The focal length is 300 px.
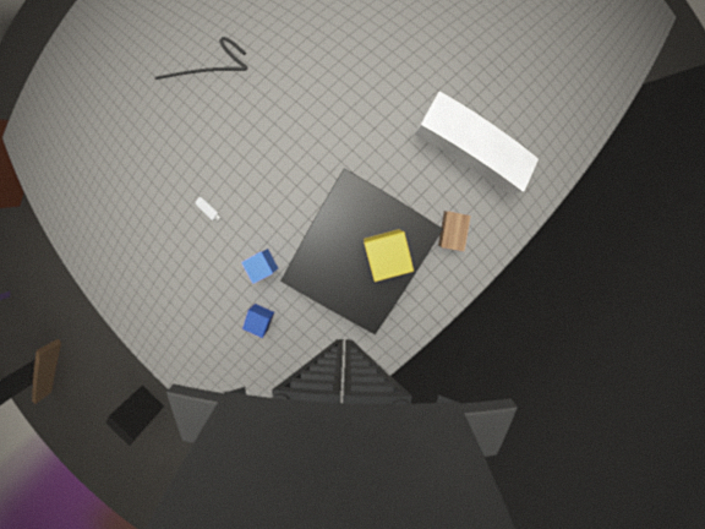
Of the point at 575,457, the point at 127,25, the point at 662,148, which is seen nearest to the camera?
the point at 575,457

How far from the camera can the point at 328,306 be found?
0.369m

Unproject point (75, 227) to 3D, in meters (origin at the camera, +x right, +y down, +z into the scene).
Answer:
(-0.517, -0.073, 0.386)

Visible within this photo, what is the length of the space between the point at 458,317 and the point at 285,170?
0.545 m

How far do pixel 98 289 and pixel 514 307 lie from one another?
2.645ft

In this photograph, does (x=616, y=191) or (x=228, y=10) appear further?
(x=616, y=191)

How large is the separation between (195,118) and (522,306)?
0.656 metres

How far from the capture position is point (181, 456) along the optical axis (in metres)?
1.604

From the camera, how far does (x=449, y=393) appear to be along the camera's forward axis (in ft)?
1.676

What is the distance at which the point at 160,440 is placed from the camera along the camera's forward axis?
1584 mm

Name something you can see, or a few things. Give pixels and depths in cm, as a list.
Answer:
- block [454,230]: 36.0 cm
- cube [388,255]: 31.1 cm
- plug [207,210]: 37.2 cm
- box [343,254]: 35.6 cm

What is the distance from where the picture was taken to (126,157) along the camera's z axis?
363 millimetres

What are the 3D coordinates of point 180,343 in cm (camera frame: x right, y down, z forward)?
(-27.9, 12.8, 41.9)

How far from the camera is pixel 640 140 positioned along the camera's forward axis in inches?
18.00

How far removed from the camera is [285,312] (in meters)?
0.403

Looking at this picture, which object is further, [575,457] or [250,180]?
[250,180]

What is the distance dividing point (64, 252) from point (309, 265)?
0.519 meters

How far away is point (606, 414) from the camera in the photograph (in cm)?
22.9
